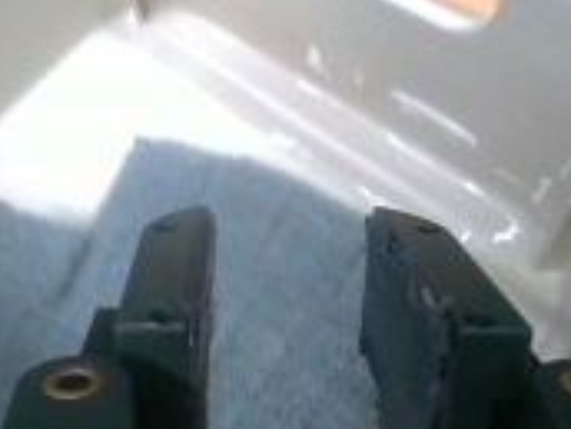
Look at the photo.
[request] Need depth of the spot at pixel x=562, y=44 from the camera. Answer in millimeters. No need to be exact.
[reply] 148 millimeters
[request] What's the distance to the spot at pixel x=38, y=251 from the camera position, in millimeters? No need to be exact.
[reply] 202 millimeters
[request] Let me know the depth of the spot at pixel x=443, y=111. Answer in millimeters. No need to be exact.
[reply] 189 millimeters
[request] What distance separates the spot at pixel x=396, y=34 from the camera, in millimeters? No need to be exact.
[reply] 182 millimeters
